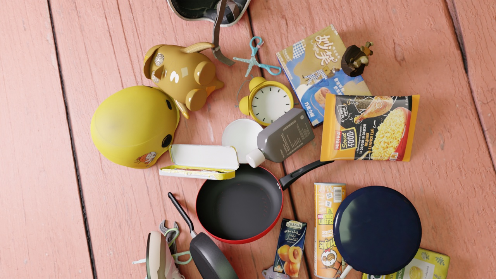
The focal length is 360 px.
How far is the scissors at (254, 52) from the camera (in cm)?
91.5
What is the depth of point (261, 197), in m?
0.824
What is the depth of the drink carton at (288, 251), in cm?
85.7
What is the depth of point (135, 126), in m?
0.849
